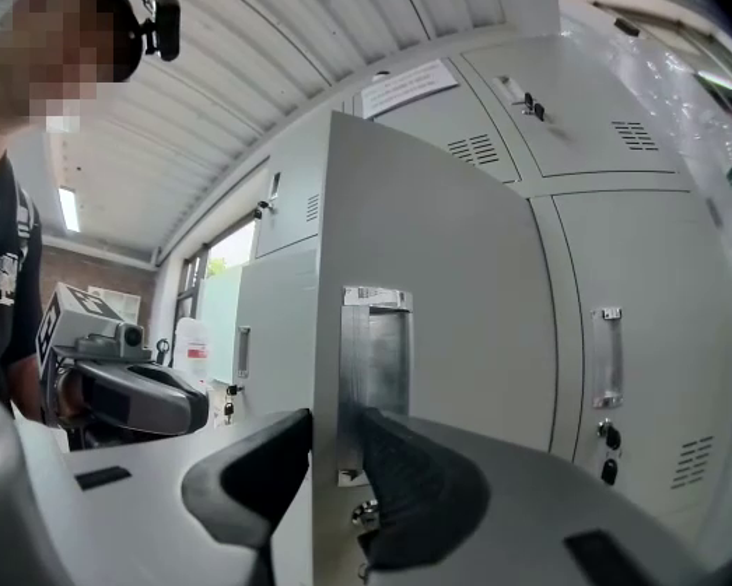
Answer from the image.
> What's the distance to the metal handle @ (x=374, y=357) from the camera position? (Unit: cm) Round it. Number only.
11
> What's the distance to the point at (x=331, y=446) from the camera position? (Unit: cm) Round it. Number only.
9
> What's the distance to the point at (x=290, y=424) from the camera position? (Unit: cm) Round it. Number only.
8
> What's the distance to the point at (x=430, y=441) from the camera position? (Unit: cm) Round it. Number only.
6
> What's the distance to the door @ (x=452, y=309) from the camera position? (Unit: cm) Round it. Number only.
13
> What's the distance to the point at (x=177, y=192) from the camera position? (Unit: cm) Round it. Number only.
183
